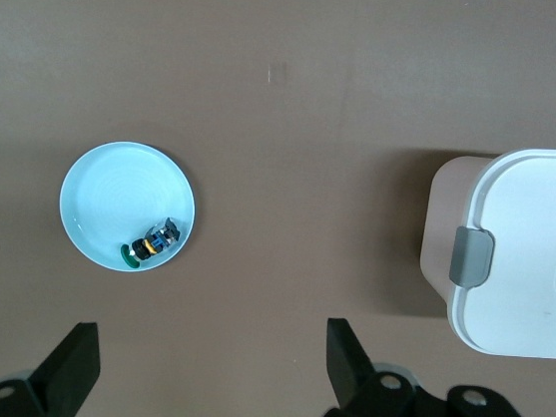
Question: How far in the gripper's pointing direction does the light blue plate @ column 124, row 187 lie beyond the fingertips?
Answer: Roughly 38.3 centimeters

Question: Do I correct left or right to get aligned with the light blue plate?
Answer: Left

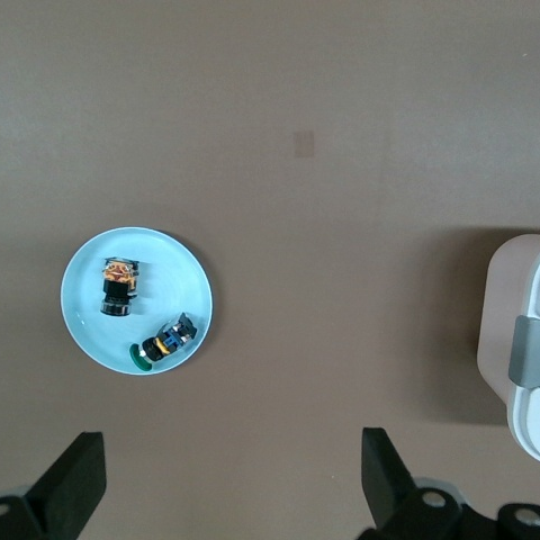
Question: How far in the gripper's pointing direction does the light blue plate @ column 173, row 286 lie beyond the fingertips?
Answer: Roughly 37.9 centimeters

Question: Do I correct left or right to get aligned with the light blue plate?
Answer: Left

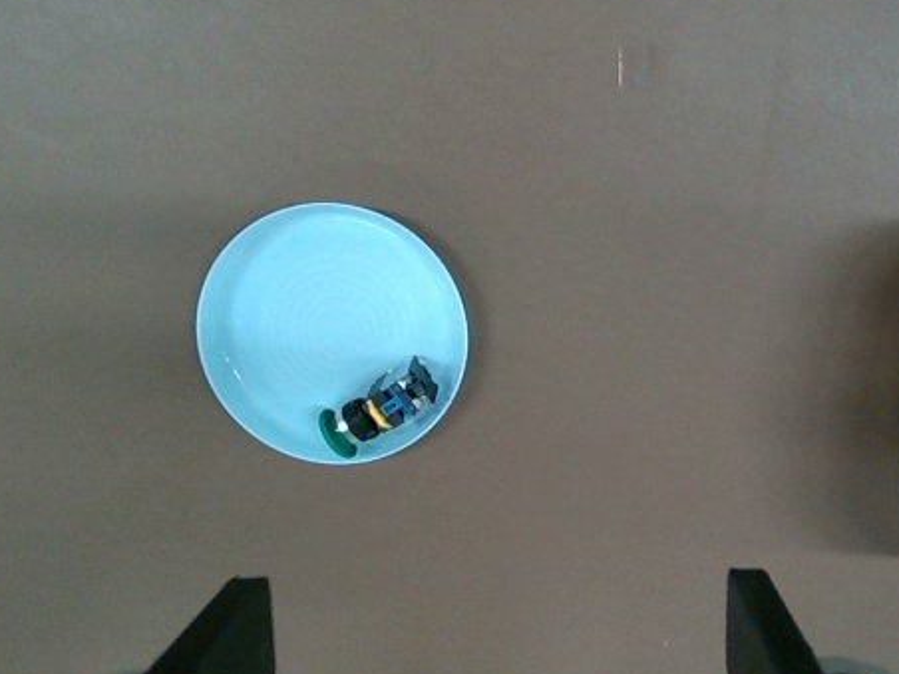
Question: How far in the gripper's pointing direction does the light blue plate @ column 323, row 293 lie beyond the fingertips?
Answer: Roughly 37.8 centimeters

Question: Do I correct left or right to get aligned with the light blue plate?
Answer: Left

